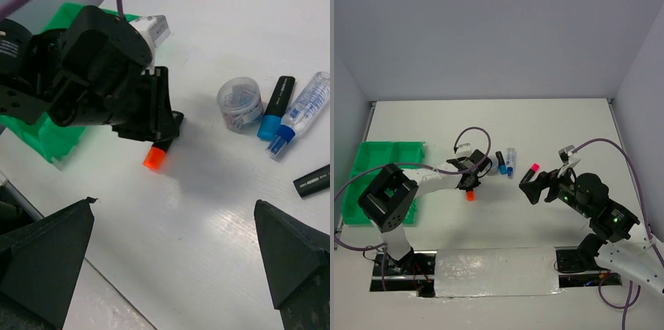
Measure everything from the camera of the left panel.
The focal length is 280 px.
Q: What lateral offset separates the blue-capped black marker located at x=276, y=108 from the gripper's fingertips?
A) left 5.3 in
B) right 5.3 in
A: B) right 5.3 in
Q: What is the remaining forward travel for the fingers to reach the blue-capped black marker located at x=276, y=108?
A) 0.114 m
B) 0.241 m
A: B) 0.241 m
